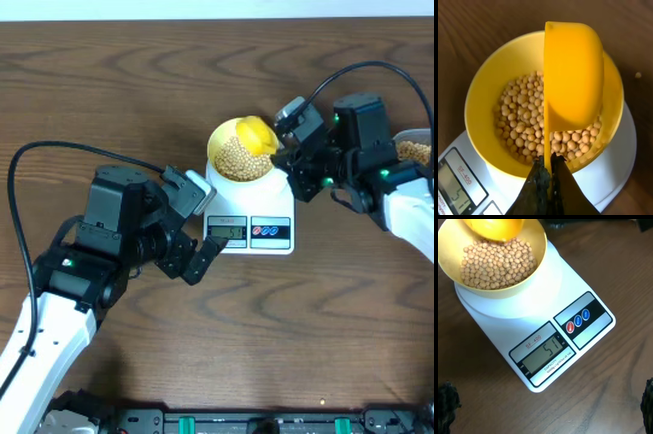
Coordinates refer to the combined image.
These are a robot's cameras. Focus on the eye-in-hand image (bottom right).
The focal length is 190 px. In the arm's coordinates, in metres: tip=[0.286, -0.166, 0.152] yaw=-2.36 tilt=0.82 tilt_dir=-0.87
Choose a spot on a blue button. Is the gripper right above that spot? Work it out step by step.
Blue button: at (578, 322)
Spot straight below the gripper: (538, 398)
Error right in the image ≈ 0.048 m
Error up in the image ≈ 0.097 m
Image right, in the arm's axes = (cos(yaw), sin(yaw)) = (cos(-2.36), sin(-2.36)) = (-0.710, -0.704)
Image up, in the arm's axes = (-sin(yaw), cos(yaw)) = (0.704, -0.710)
Move = error right × image right + error up × image up = 0.048 × (-0.710, -0.704) + 0.097 × (0.704, -0.710) = (0.034, -0.103) m
Goal = tip + move = (0.286, -0.166) + (0.034, -0.103) = (0.320, -0.269) m
Distance to move = √(0.034² + (-0.103)²) = 0.108 m
Lined up (within 0.02 m)? 0.108 ≥ 0.02, so no
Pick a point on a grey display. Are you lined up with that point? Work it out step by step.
Grey display: at (544, 351)
Spot straight below the gripper: (538, 398)
Error right in the image ≈ 0.005 m
Error up in the image ≈ 0.054 m
Image right, in the arm's axes = (cos(yaw), sin(yaw)) = (cos(-2.36), sin(-2.36)) = (-0.710, -0.704)
Image up, in the arm's axes = (-sin(yaw), cos(yaw)) = (0.704, -0.710)
Move = error right × image right + error up × image up = 0.005 × (-0.710, -0.704) + 0.054 × (0.704, -0.710) = (0.034, -0.042) m
Goal = tip + move = (0.286, -0.166) + (0.034, -0.042) = (0.320, -0.208) m
Distance to move = √(0.034² + (-0.042)²) = 0.054 m
Lined up (within 0.02 m)? 0.054 ≥ 0.02, so no
